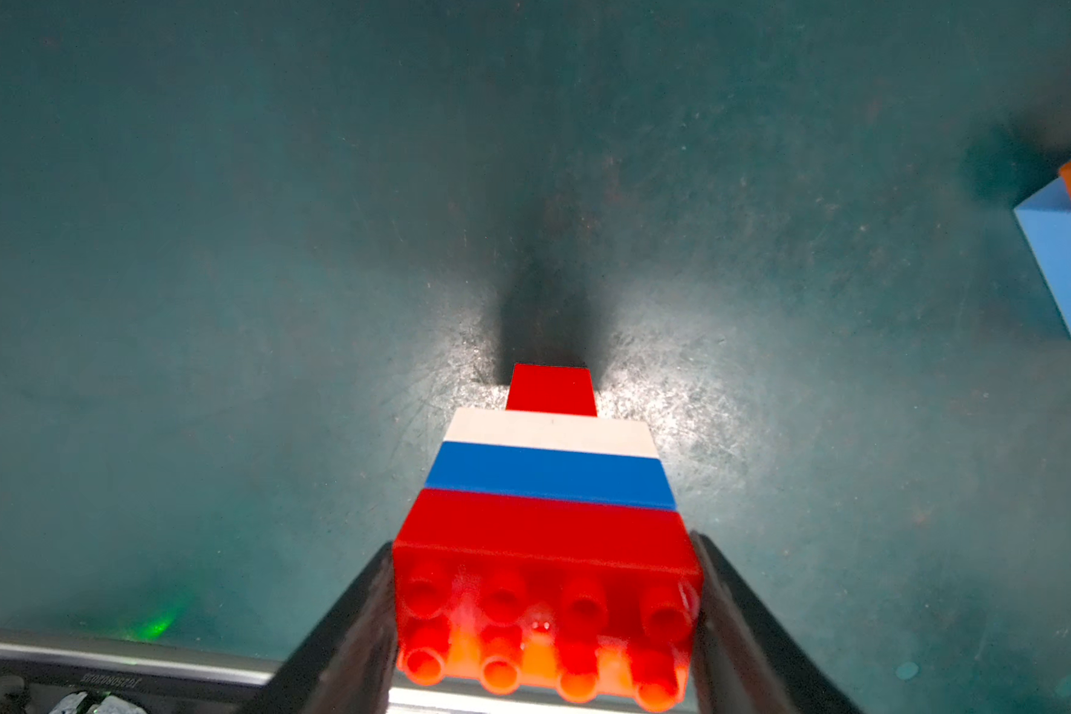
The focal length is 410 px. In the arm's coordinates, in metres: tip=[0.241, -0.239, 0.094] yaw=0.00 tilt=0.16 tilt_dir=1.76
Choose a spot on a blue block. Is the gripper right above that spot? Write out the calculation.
Blue block: at (626, 480)
Where the gripper would land: (539, 572)
Gap right in the image ≈ 0.020 m
Gap up in the image ≈ 0.019 m
Image right, in the arm's axes = (cos(yaw), sin(yaw)) = (cos(0.00), sin(0.00)) = (1.000, 0.000)
Image up, in the arm's axes = (-sin(yaw), cos(yaw)) = (0.000, 1.000)
Move = gap right * image right + gap up * image up = 0.020 * (1.000, 0.000) + 0.019 * (0.000, 1.000) = (0.020, 0.019) m
New position = tip + move = (0.241, -0.239) + (0.020, 0.019) = (0.261, -0.220) m
Distance to move = sqrt(0.020^2 + 0.019^2) = 0.028 m
Lined up (within 0.02 m)? 0.028 >= 0.02, so no
